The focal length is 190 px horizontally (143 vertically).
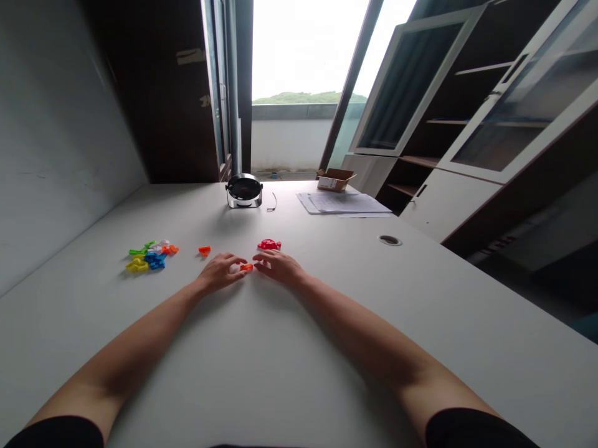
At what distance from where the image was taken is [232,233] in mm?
663

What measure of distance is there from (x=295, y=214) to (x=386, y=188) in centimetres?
172.0

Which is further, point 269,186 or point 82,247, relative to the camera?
point 269,186

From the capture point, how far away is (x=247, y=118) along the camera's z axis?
1.68m

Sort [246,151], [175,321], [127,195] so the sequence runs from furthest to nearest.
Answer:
[246,151], [127,195], [175,321]

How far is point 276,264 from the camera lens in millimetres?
473

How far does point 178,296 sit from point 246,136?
200.4 centimetres

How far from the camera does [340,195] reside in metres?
1.04

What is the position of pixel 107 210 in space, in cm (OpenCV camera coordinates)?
(-80.8, -7.9, 64.3)

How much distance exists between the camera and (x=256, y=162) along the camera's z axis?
3.05 metres

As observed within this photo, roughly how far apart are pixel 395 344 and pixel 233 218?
0.61 m

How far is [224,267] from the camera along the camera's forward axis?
1.414 feet

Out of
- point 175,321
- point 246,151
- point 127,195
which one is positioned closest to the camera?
point 175,321

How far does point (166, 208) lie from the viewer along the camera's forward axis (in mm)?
731

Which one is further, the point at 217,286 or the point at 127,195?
the point at 127,195

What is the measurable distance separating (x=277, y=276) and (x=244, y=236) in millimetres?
255

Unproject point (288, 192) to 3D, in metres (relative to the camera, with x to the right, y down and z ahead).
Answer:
(-0.056, -0.213, 1.024)

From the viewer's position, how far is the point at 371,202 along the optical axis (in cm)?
102.4

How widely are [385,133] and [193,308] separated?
234.2 cm

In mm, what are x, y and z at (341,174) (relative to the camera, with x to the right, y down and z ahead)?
(204, -335, 1107)

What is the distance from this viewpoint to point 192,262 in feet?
1.63

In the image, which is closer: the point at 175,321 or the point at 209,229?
the point at 175,321

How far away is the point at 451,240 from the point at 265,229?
1711 mm
